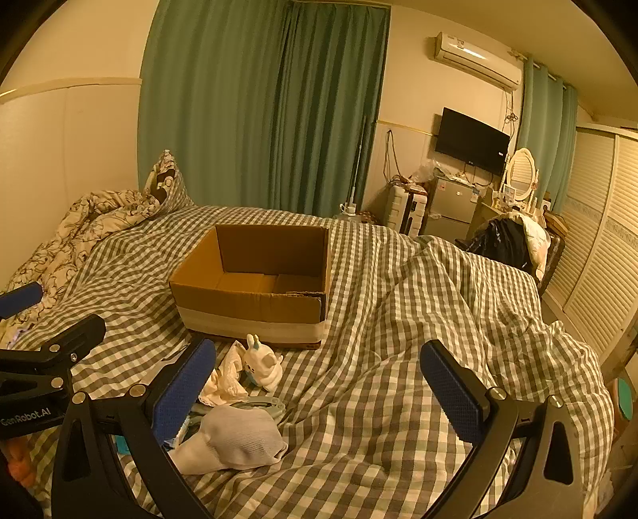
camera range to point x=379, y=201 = 2.21m
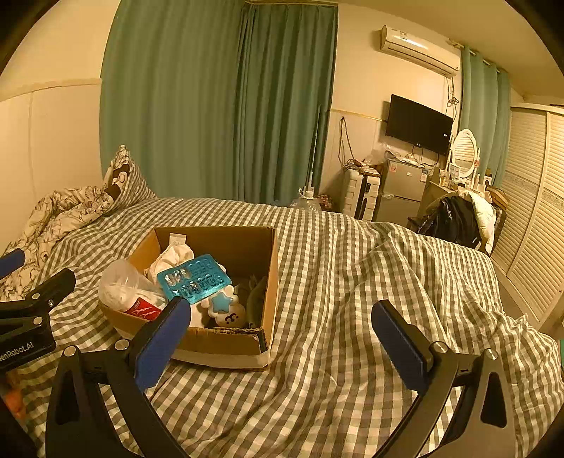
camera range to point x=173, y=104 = 1.01m
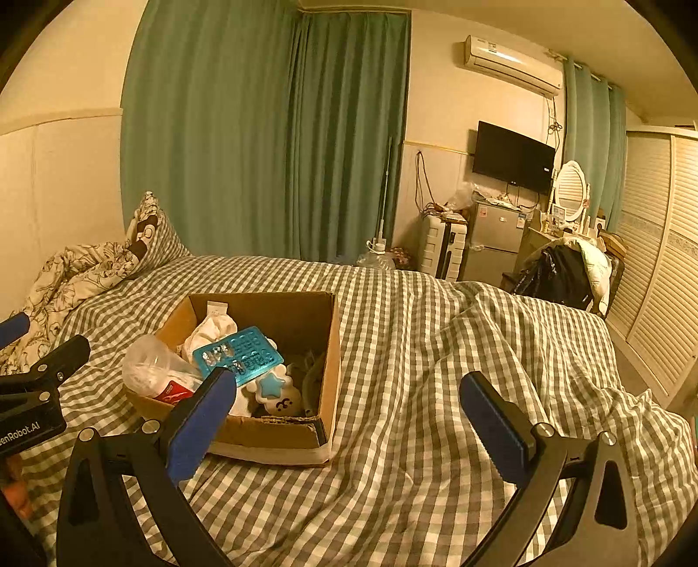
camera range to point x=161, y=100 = 0.66m
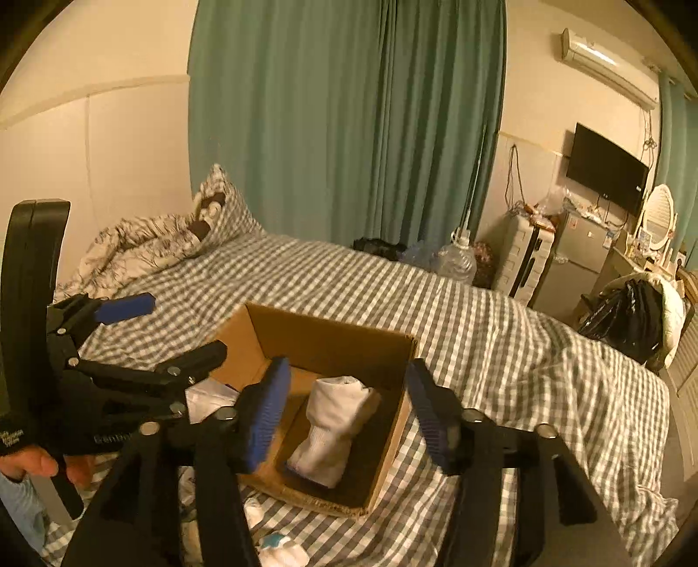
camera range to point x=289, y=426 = 0.31m
